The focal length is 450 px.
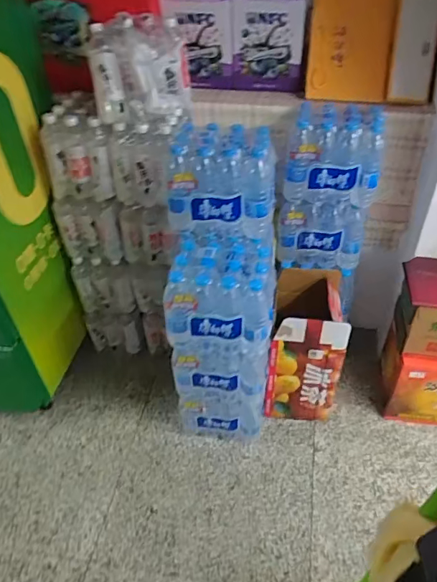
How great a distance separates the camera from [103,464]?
4.702 ft

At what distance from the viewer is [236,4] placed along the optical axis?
1.340 metres

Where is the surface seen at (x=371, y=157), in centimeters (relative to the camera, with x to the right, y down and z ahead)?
(41.2, -36.0, 119.0)

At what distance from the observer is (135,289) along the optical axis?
1.530 metres

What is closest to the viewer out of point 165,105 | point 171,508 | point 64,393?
point 165,105

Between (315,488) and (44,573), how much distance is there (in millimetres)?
771

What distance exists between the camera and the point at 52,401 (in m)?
1.626

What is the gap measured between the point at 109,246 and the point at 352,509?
1.086 m

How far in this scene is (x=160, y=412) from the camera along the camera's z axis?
62.27 inches

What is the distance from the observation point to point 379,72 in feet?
4.852

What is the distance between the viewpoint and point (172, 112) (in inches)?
49.04

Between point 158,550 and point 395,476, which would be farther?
point 395,476

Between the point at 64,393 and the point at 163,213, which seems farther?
the point at 64,393

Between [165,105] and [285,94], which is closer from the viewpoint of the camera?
[165,105]

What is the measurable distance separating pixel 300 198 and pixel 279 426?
0.751m

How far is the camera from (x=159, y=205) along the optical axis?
1.316 m

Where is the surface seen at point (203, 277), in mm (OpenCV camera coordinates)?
(-34, -31, 1059)

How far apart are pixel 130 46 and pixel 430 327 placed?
1.073 metres

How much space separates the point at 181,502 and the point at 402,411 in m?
0.757

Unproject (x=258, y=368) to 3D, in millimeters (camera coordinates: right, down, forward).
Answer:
(108, 205, 1196)

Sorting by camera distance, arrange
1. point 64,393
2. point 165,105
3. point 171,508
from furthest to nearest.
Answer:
point 64,393 > point 171,508 > point 165,105

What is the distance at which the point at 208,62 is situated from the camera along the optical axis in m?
1.435

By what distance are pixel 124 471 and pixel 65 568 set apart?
28.5 centimetres
